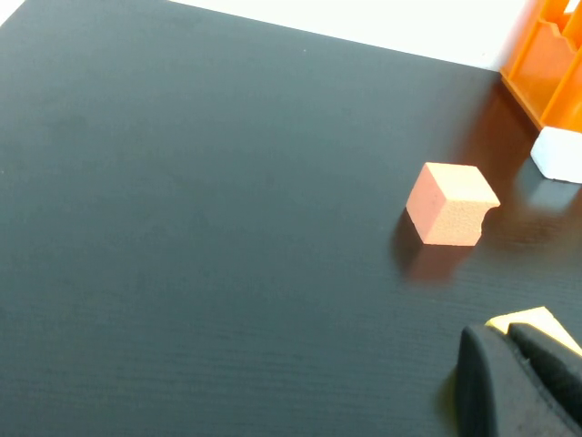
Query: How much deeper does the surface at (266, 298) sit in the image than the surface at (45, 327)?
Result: ~4 cm
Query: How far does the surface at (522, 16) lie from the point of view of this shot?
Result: ~56 cm
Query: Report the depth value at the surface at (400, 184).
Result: ~39 cm
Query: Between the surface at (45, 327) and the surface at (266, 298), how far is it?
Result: ~10 cm
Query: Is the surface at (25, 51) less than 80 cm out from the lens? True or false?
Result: True
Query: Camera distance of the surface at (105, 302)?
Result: ~26 cm
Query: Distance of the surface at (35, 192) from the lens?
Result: ~30 cm
